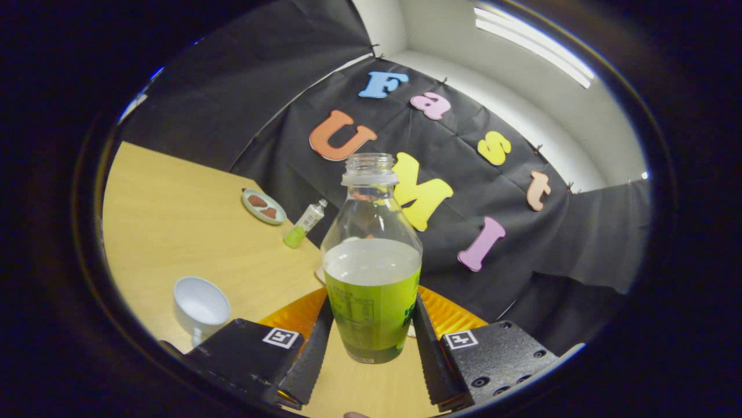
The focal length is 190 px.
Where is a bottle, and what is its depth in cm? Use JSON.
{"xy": [372, 245], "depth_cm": 9.6}
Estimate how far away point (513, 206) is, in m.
0.821
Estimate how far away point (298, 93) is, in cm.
84.3
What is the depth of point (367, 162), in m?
0.099
